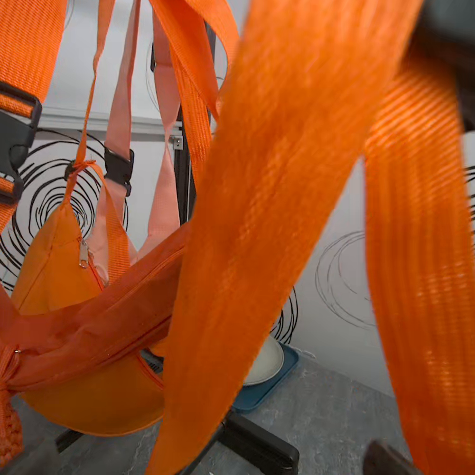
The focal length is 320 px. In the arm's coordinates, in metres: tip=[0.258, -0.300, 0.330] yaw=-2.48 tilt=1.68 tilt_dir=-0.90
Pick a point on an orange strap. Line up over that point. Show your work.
Orange strap: pixel (331, 23)
Going straight down, the gripper lands at: (209, 449)
Offset right in the picture ≈ 0.014 m
Offset up in the picture ≈ -0.008 m (as if seen from straight overhead; perspective puts the point's pixel above the landing spot)
Picture right, in the arm's axes = (cos(yaw), sin(yaw)) = (cos(-2.48), sin(-2.48)) = (-0.789, -0.614)
Picture up, in the arm's axes = (-sin(yaw), cos(yaw)) = (0.614, -0.789)
Move = offset right × picture right + offset up × picture up = 0.014 × (-0.789, -0.614) + (-0.008) × (0.614, -0.789) = (-0.016, -0.002) m
Goal = tip + move = (0.258, -0.300) + (-0.016, -0.002) = (0.242, -0.302) m
Length of the move = √((-0.016)² + (-0.002)²) = 0.016 m
Lined up to begin with (within 0.02 m)? 0.016 < 0.02, so yes
